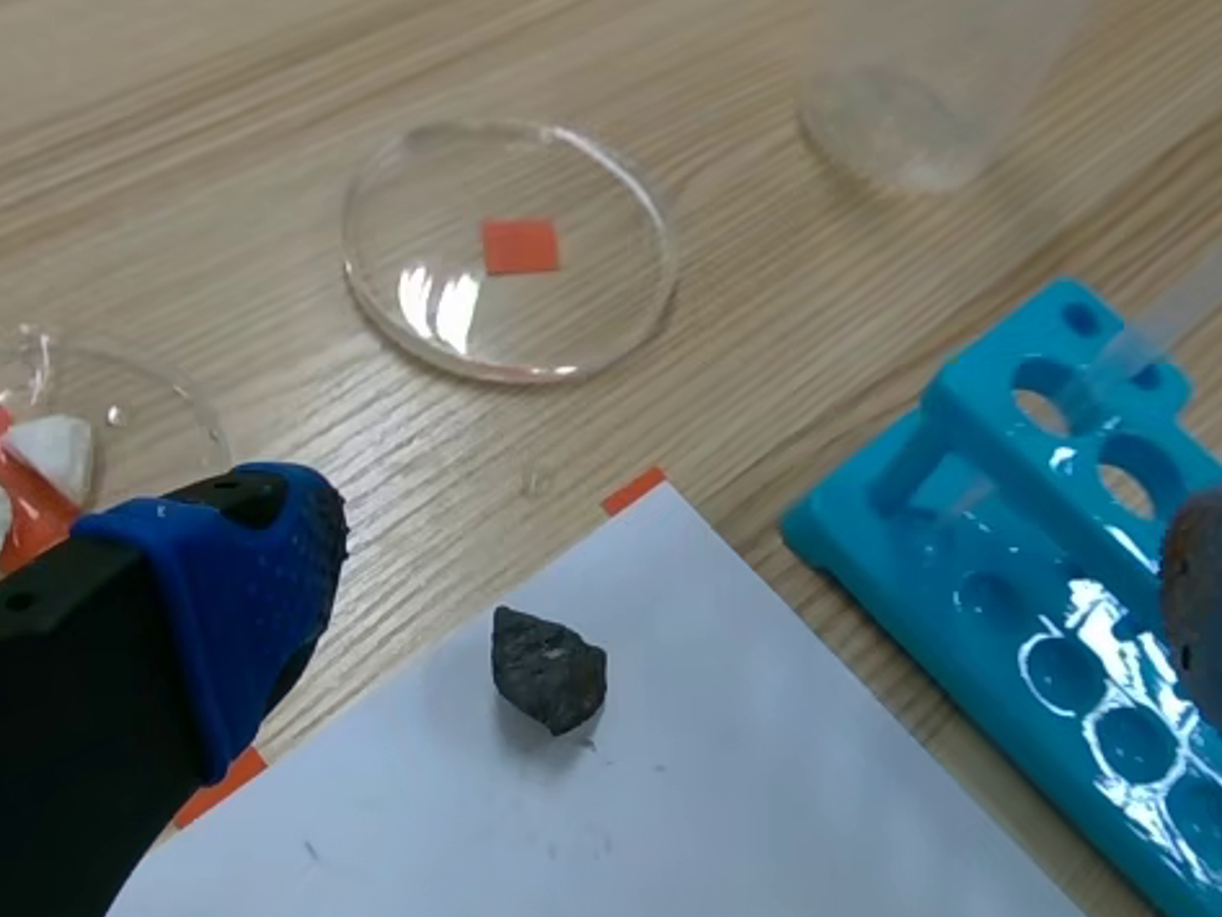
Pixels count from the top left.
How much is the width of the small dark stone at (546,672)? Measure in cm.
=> 1.9cm
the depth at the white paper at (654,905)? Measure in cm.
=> 20.7cm
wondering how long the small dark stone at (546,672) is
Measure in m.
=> 0.027m
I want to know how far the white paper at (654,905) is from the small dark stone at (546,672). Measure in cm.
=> 5.2cm
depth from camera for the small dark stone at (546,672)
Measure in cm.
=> 20.9cm
